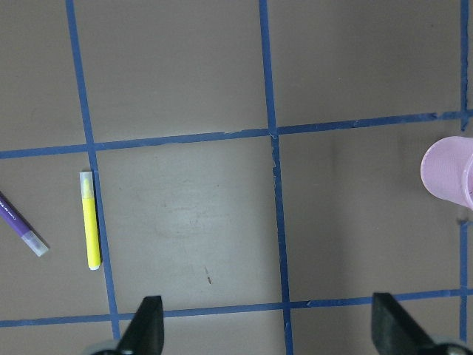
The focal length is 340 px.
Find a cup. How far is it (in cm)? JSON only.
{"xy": [450, 172], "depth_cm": 37.7}
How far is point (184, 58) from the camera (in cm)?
43.3
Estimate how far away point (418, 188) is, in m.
0.45
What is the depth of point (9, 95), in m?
0.45
